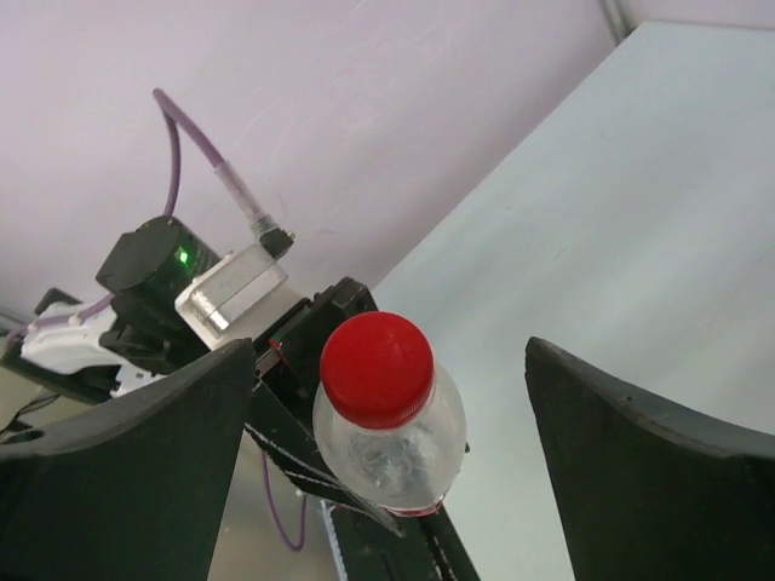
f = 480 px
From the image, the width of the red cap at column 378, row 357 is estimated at 31 mm.
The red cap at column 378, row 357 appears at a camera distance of 130 mm.
